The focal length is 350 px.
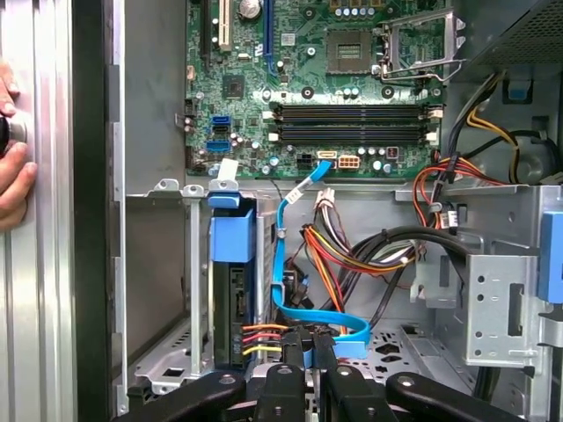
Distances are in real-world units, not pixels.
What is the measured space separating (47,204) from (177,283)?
0.183 metres

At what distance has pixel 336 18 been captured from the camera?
1.076 ft

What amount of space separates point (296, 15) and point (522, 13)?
0.633 ft

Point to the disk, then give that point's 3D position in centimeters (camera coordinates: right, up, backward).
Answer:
(230,291), at (-3.0, -4.6, -21.0)

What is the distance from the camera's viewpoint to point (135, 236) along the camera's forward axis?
0.840ft

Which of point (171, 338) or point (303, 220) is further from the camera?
point (303, 220)

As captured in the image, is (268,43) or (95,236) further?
(268,43)

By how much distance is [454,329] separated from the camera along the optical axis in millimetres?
291

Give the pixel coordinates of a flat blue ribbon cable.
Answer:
[280,257]

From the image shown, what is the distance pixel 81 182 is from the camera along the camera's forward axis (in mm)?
194

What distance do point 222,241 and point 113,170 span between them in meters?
0.074

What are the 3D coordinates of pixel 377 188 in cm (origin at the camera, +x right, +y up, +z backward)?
(9.4, 2.6, -34.1)

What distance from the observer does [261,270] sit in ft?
0.703

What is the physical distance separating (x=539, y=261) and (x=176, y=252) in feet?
0.941

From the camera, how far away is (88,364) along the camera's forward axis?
0.647ft

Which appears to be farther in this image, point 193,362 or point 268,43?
point 268,43

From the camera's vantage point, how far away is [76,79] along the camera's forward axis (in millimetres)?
191

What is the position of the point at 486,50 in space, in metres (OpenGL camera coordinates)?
(0.156, 0.125, -0.261)

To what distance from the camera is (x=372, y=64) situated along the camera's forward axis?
0.327m
